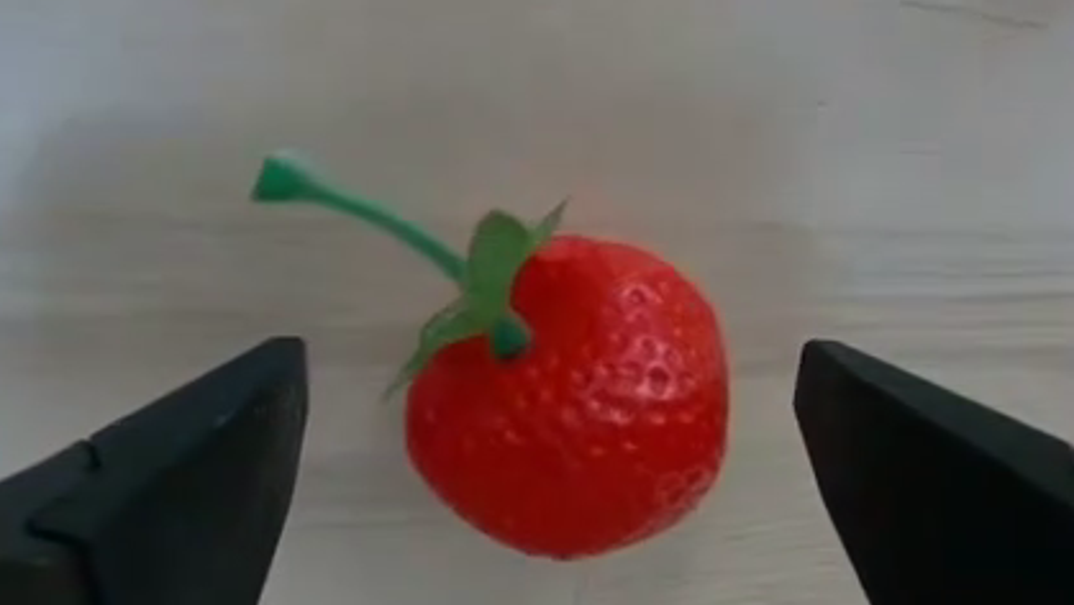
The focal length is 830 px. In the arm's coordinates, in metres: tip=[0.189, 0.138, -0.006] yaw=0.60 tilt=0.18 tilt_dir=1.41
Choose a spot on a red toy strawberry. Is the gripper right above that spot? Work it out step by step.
Red toy strawberry: at (567, 370)
Spot straight below the gripper: (573, 383)
Error right in the picture ≈ -0.002 m
Error up in the picture ≈ 0.005 m
Picture right, in the arm's axes = (cos(yaw), sin(yaw)) = (cos(0.60), sin(0.60)) = (0.825, 0.565)
Picture up, in the arm's axes = (-sin(yaw), cos(yaw)) = (-0.565, 0.825)
Move = error right × picture right + error up × picture up = -0.002 × (0.825, 0.565) + 0.005 × (-0.565, 0.825) = (-0.004, 0.003) m
New position = tip + move = (0.189, 0.138) + (-0.004, 0.003) = (0.185, 0.141) m
Length of the move = √((-0.004)² + 0.003²) = 0.005 m
Lined up (within 0.02 m)? 0.005 < 0.02, so yes
